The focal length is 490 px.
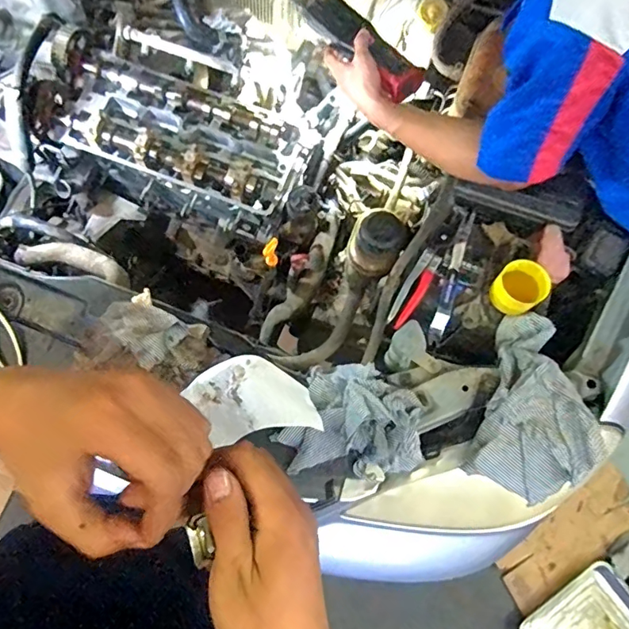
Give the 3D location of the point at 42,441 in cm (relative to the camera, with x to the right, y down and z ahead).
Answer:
(-14.7, 6.9, 24.7)

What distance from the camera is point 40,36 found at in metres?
0.882

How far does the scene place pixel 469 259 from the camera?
813mm

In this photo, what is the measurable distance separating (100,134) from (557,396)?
33.98 inches

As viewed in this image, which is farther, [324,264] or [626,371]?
[324,264]

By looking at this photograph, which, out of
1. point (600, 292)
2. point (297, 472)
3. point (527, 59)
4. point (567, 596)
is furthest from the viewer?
point (567, 596)

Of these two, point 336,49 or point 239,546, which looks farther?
point 336,49

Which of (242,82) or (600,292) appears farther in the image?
(242,82)

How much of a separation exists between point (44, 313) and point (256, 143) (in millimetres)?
478

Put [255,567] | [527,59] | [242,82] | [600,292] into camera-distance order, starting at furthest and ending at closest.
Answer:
[242,82]
[600,292]
[527,59]
[255,567]

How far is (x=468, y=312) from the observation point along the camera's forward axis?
78.0 centimetres

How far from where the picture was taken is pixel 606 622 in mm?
1427

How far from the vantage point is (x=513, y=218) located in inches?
33.07

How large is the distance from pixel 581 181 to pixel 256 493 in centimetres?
74.8

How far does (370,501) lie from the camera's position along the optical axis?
0.763 m

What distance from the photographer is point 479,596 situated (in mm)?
1429

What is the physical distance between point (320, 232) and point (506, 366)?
46.2 cm

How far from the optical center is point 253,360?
2.322 ft

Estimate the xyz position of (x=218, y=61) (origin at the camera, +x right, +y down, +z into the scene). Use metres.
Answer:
(-0.183, -0.471, 0.944)

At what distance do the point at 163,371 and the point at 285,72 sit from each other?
2.194 ft

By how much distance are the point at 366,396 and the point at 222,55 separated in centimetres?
69.5

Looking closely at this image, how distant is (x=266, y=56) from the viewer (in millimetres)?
992

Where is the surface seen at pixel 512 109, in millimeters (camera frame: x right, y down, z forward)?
(232, -239, 619)
